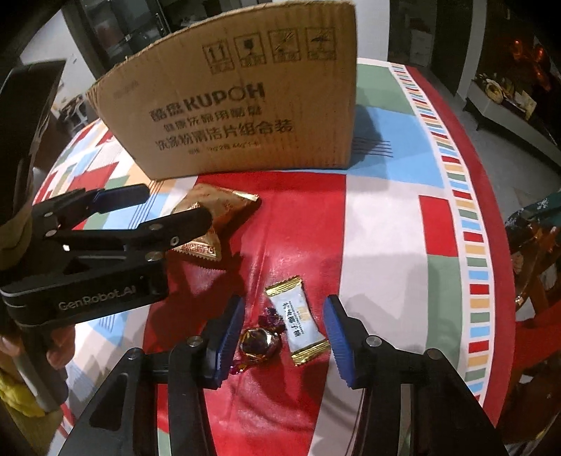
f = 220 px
How far off is the surface at (320,192) from the surface at (137,332)? (in millimetres) No need to be exact.
215

How much distance separates the camera from the surface at (459,246)? (in millimetres) No need to be exact.
144

How far is the surface at (138,273) from me, looking through this camera? (in millimetres) No need to be exact.
69

How far is the surface at (371,281) from me, looking through this camera? (in millimetres) No need to be exact.
148

